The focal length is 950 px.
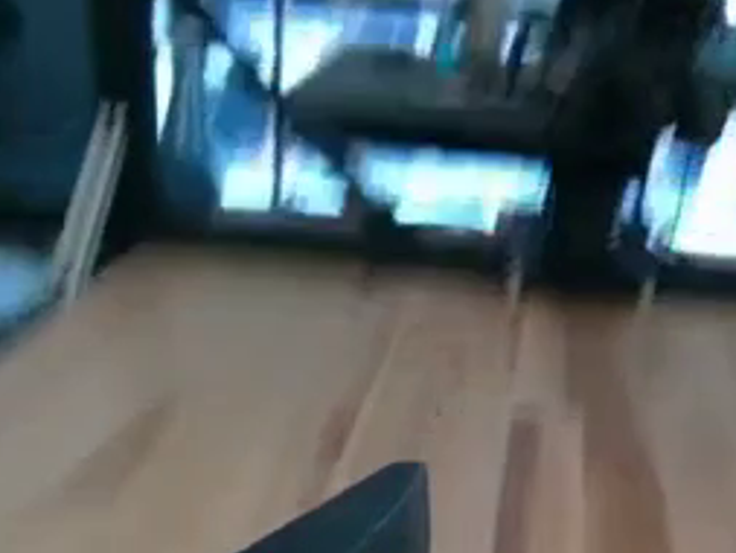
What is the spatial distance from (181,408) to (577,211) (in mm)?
355

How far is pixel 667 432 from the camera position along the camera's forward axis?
548 millimetres

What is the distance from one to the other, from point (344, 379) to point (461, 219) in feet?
0.88

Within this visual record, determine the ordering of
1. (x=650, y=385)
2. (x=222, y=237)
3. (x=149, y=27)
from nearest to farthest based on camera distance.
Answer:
1. (x=650, y=385)
2. (x=149, y=27)
3. (x=222, y=237)

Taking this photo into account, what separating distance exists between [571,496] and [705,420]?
0.13 m

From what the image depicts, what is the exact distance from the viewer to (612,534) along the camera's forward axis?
45.2cm

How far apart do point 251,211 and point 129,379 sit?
0.28 m

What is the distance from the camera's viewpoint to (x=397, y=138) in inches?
45.91

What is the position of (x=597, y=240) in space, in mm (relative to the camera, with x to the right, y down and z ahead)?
(189, -31, 762)

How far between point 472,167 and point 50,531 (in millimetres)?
763

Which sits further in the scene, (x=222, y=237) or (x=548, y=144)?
(x=222, y=237)

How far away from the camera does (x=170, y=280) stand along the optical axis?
0.78 meters

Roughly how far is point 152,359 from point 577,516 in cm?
30.1

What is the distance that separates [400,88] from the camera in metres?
1.20

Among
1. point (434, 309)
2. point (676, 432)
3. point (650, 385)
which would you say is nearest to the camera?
point (676, 432)

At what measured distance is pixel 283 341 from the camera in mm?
667

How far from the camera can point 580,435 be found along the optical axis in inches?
21.59

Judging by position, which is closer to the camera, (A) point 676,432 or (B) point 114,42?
(A) point 676,432

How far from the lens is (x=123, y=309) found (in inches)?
28.19

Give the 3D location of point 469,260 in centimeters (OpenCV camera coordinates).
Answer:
(8.7, -1.3, 79.3)

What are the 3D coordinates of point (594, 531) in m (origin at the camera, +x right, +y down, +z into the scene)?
(0.113, 0.128, 0.455)

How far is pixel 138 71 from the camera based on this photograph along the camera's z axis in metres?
0.79

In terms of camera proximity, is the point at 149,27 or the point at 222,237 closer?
the point at 149,27
